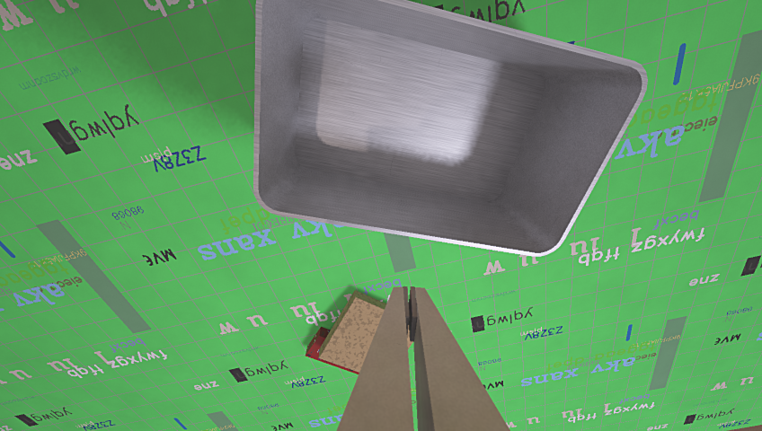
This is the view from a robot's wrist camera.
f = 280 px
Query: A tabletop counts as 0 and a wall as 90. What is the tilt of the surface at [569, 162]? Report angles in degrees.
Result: Approx. 90°.
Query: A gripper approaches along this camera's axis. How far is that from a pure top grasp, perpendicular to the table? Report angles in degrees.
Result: Approx. 26°.
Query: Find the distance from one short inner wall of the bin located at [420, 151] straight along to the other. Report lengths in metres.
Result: Approx. 0.185 m.
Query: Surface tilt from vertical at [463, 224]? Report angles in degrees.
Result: Approx. 0°.
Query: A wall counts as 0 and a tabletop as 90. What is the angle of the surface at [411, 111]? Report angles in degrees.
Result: Approx. 90°.
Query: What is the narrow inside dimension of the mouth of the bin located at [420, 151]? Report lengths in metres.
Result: Approx. 0.109 m.
